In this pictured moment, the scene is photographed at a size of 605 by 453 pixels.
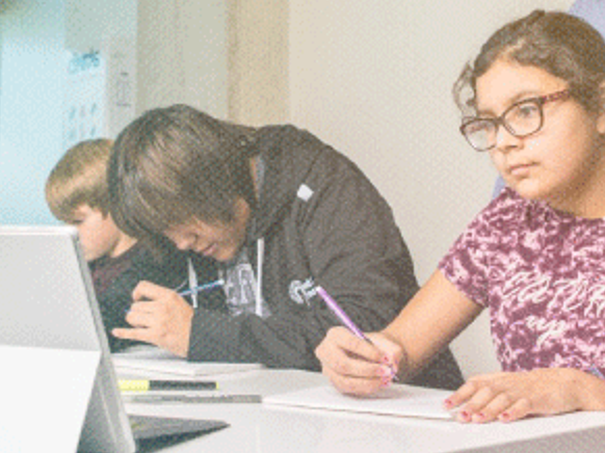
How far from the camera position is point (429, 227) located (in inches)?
111

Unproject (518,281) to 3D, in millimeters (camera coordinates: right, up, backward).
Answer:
(243, -61, -1232)

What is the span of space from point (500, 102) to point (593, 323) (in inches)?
10.4

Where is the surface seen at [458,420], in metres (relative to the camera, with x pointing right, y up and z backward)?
(0.14, -0.17, -0.98)

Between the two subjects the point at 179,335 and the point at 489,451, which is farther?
the point at 179,335

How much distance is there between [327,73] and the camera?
3.19 meters

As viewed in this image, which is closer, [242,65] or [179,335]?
[179,335]

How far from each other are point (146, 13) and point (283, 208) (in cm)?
193

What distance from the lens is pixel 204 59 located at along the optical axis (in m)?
3.30

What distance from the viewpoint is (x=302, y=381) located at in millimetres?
1371

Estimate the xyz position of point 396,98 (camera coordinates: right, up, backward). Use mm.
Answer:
(253, 348, -2916)

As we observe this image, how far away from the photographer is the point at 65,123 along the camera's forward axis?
4.09 m

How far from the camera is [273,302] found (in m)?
1.83

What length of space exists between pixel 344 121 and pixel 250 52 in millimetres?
378

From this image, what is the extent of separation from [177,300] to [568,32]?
691mm

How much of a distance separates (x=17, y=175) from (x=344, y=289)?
3157 millimetres

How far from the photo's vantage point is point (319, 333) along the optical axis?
1618 mm

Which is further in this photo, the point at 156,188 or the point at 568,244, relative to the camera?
the point at 156,188

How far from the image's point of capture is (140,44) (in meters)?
3.57

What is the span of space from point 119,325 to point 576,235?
1.05 metres

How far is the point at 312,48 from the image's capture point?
10.6 feet

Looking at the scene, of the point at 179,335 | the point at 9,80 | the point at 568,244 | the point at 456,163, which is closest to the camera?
the point at 568,244

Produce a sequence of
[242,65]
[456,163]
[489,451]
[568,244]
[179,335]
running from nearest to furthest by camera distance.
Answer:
[489,451] → [568,244] → [179,335] → [456,163] → [242,65]
